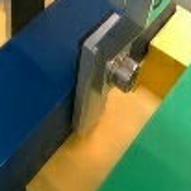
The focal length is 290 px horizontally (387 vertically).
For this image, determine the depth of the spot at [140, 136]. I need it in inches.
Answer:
about 4.4 in
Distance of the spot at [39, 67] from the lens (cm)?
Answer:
about 12.7 cm
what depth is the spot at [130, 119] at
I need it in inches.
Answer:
about 6.0 in
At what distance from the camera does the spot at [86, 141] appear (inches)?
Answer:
about 5.7 in
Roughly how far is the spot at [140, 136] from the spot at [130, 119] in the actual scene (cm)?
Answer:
about 4.1 cm
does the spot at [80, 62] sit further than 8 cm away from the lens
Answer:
yes
